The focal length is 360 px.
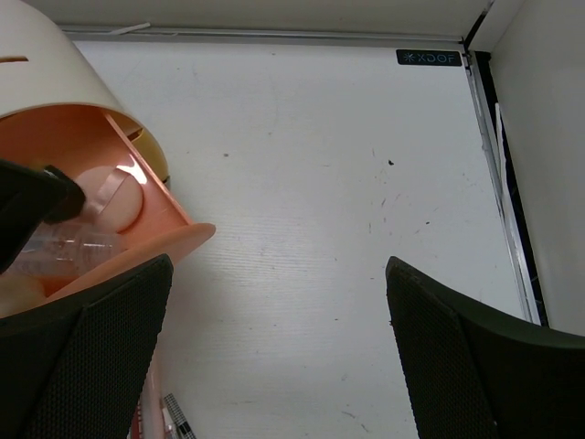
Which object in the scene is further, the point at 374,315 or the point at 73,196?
the point at 374,315

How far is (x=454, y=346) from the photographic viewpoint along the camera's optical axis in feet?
0.28

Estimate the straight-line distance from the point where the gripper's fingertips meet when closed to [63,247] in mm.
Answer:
190

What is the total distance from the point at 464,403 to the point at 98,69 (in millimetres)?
668

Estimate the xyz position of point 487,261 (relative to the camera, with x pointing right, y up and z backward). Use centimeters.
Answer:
(26.1, -4.8, -47.6)

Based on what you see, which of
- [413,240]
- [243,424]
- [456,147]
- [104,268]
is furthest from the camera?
[456,147]

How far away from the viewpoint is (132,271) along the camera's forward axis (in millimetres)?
125

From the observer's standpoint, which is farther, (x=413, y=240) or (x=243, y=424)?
(x=413, y=240)

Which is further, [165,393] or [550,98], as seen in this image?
[550,98]

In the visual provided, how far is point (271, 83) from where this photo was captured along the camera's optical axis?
569 millimetres

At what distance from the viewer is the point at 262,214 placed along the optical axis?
19.23 inches

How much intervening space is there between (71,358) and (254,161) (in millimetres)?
452

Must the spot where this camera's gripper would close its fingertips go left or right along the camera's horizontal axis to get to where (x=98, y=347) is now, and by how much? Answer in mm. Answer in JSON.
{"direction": "left", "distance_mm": 45}

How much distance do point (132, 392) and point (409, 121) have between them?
0.54 m

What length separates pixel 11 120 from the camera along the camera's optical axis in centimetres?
28.7

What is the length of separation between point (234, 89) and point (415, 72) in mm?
299

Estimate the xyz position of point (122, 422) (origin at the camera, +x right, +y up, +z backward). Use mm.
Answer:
(-52, -60, -107)

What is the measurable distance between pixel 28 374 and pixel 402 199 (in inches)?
19.11

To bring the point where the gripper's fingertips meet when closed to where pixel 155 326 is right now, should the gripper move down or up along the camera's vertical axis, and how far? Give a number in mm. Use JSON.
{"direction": "down", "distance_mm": 21}

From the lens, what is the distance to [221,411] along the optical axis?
401mm

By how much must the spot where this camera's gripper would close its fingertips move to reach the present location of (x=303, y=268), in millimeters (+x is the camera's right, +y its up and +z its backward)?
(19, -39, -314)

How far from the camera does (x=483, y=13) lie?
595mm

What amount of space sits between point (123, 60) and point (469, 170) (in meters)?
0.57

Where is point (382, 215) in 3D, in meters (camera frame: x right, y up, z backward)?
(0.124, 0.013, -0.495)

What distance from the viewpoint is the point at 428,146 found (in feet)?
1.76

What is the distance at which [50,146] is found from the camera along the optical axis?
0.30 m

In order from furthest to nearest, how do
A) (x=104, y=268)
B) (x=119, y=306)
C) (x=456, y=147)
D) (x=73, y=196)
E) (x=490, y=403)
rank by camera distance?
(x=456, y=147) → (x=73, y=196) → (x=104, y=268) → (x=119, y=306) → (x=490, y=403)
